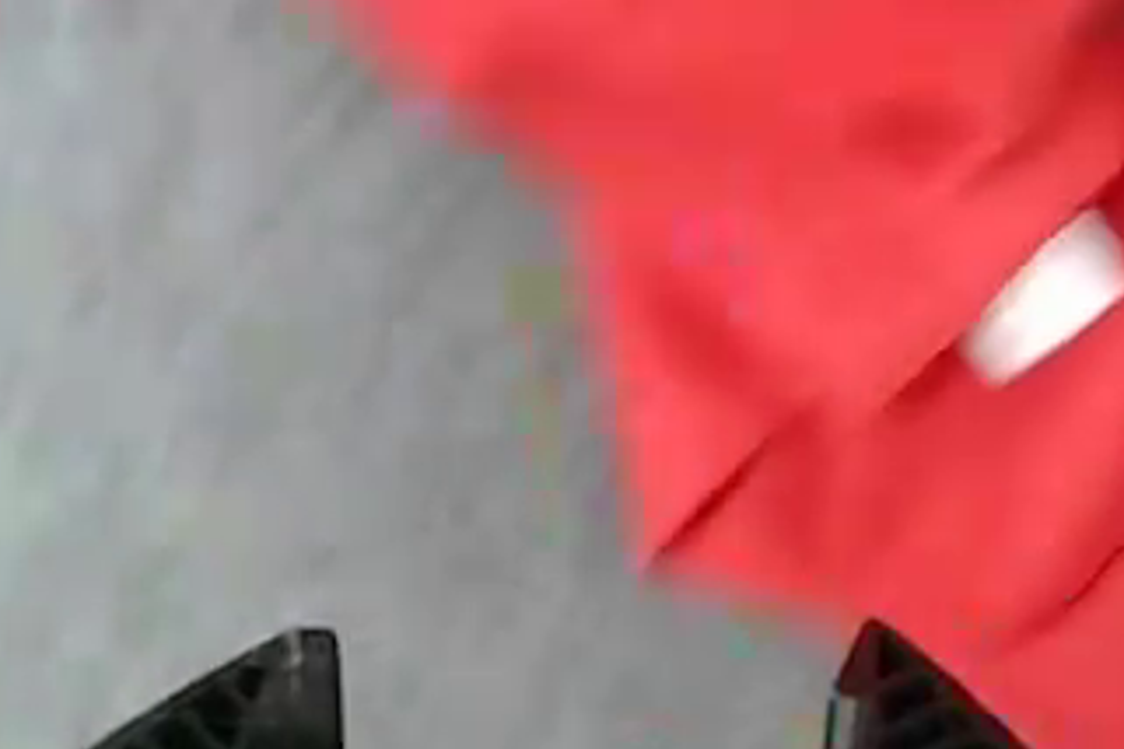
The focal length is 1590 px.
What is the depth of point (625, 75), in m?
0.226
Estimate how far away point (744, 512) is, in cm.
22.9
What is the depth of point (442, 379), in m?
0.231
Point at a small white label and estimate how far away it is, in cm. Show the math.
Location: (1048, 292)
Edge pixels: (970, 368), (1119, 240)
Size in the image = √((1119 - 970)² + (368 - 240)²) = 196 px
True size ≈ 2.8 cm
Depth = focal length · true size / size in the image = 1590 · 2.8 / 196 = 22.7 cm
